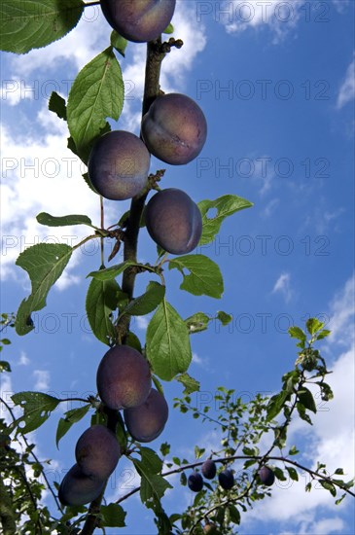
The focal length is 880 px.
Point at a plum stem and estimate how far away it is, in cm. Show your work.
Position in the image: (140, 201)
Opposite edges: (120, 341), (158, 41)
Apparent size = √((158 − 120)² + (341 − 41)²) = 302 px
True size ≈ 18.6 cm
Distance = focal length × true size ÷ apparent size = 880 × 18.6 ÷ 302 = 54.2 cm
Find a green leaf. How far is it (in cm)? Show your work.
Position in the image: (94, 100)
Opposite edges: (80, 156), (111, 47)
Apparent size = √((111 − 80)² + (156 − 47)²) = 113 px
True size ≈ 7.5 cm
Distance = focal length × true size ÷ apparent size = 880 × 7.5 ÷ 113 = 58.4 cm
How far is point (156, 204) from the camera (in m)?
0.561
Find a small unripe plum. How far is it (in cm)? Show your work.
Position in the image: (174, 128)
Opposite edges: (169, 93), (180, 164)
Apparent size = √((180 − 169)² + (164 − 93)²) = 72 px
True size ≈ 4.4 cm
Distance = focal length × true size ÷ apparent size = 880 × 4.4 ÷ 72 = 53.8 cm
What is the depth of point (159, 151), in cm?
55.0
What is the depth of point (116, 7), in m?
0.488
